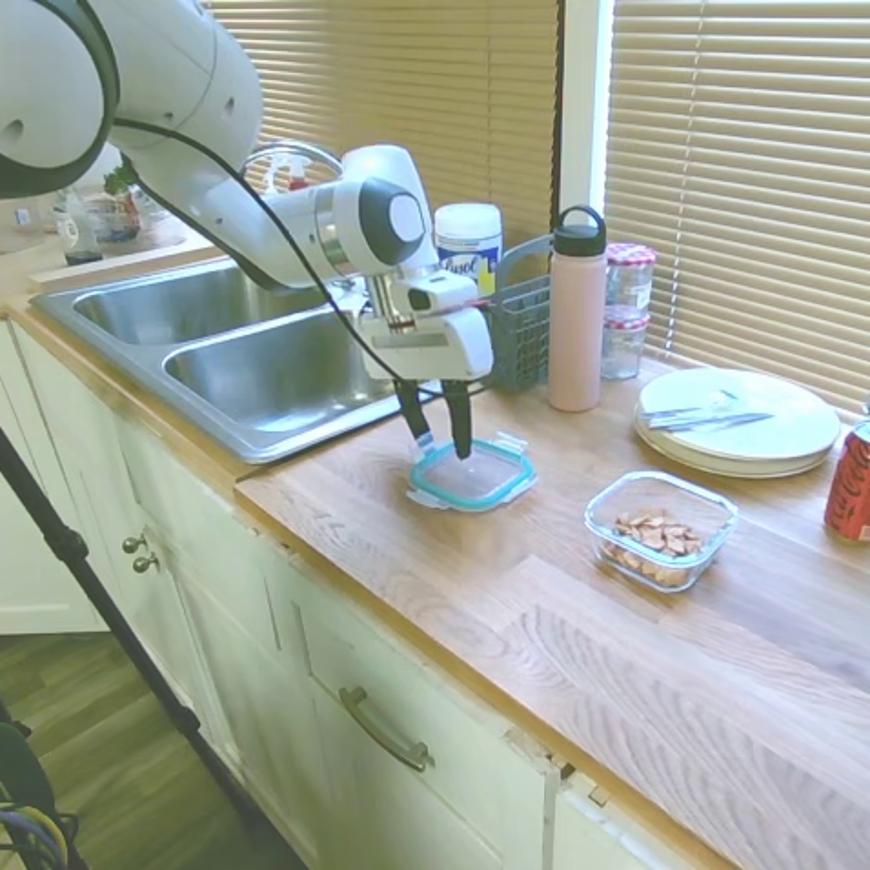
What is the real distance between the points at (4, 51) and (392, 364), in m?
0.568
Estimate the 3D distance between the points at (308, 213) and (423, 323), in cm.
16.3
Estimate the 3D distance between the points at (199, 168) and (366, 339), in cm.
38.8
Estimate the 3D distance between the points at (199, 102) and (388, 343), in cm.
41.4
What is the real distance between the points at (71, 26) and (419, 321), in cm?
46.3
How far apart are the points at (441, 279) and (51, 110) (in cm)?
47.3
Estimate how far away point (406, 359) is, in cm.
82.9
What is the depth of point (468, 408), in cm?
82.0
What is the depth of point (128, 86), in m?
0.414
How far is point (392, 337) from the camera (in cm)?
83.9
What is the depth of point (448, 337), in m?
0.762
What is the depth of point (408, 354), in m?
0.823
